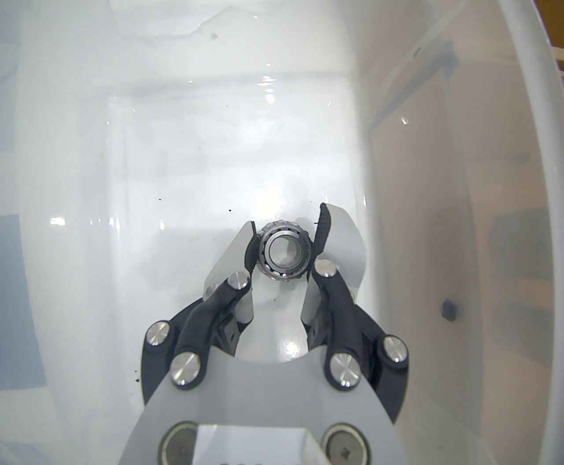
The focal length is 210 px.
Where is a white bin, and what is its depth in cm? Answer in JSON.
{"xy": [155, 126], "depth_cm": 13.7}
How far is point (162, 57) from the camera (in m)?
0.118
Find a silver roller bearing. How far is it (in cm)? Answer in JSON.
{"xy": [284, 246], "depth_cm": 13.1}
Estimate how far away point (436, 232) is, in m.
0.095
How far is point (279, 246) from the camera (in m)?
0.130
